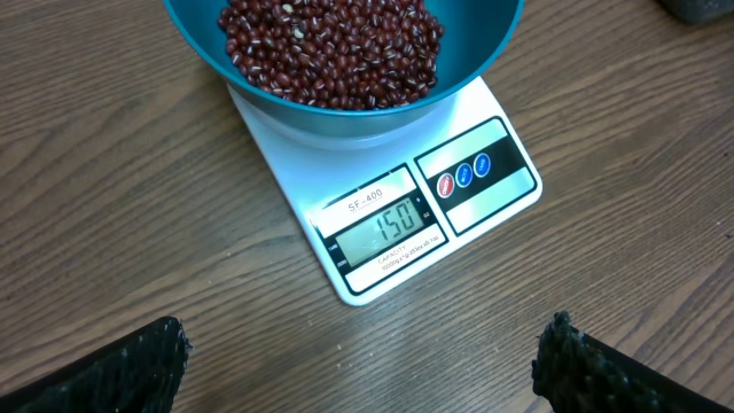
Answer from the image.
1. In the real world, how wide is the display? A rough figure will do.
approximately 21 millimeters
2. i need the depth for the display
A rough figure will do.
approximately 223 millimeters
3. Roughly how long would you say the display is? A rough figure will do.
approximately 51 millimeters
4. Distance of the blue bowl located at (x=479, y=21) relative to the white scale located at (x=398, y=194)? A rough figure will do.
approximately 106 millimeters
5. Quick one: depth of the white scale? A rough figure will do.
approximately 227 millimeters
